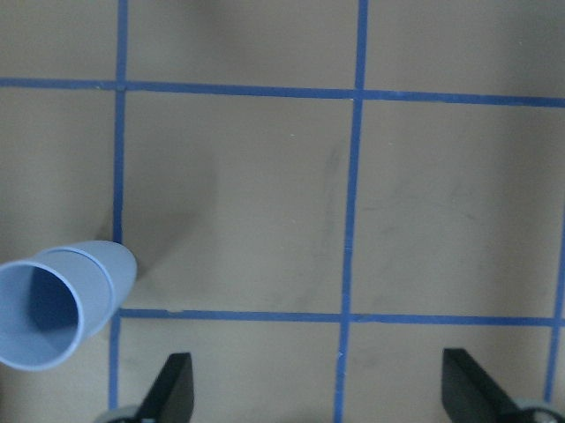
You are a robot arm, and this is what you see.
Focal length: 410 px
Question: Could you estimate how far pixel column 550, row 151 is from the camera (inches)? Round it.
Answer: around 17 inches

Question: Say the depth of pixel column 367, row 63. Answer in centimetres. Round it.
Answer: around 42 centimetres

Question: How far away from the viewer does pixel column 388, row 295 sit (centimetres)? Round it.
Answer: around 45 centimetres

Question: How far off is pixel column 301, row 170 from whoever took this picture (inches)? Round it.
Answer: around 17 inches

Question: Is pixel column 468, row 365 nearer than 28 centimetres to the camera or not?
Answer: yep

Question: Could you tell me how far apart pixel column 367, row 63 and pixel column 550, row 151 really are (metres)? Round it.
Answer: around 0.22 metres

